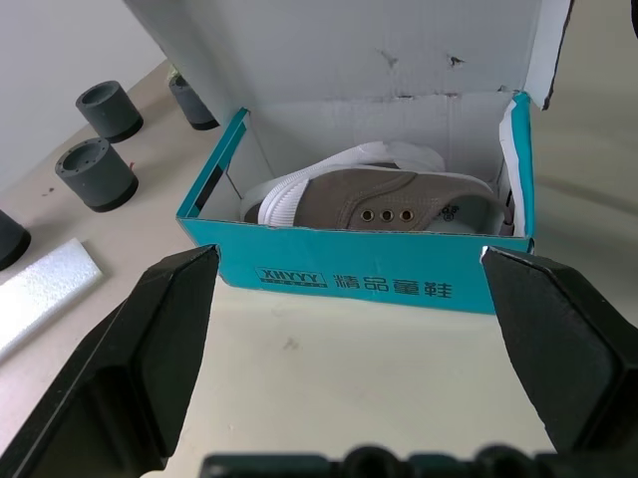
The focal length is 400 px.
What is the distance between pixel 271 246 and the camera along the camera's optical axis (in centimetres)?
26.8

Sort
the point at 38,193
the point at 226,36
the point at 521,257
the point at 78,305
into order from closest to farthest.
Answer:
the point at 521,257 < the point at 226,36 < the point at 78,305 < the point at 38,193

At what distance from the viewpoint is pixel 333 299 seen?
0.999 feet

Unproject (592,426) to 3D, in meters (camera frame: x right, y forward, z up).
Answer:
(0.046, 0.065, -0.032)

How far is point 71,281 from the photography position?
1.261ft

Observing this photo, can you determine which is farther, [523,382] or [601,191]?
[601,191]

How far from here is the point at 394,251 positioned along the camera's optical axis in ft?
0.77

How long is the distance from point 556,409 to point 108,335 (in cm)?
8.2

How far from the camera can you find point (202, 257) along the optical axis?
0.302 ft

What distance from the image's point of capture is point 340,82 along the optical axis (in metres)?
0.30

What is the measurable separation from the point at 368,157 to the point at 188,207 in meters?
0.14

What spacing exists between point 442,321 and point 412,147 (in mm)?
132

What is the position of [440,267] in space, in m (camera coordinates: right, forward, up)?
(0.073, 0.235, -0.016)

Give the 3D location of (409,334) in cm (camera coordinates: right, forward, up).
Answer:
(6.3, 27.0, -6.5)

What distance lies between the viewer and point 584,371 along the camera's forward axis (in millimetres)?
66

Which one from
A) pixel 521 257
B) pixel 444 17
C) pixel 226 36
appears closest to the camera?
pixel 521 257

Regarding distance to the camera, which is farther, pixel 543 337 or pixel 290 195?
pixel 290 195

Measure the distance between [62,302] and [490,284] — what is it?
0.40 metres

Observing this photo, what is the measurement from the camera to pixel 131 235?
1.381 ft

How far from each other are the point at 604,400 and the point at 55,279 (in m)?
0.45

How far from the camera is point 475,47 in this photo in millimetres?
252

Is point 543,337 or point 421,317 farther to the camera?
point 421,317

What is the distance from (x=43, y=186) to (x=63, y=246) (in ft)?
0.55
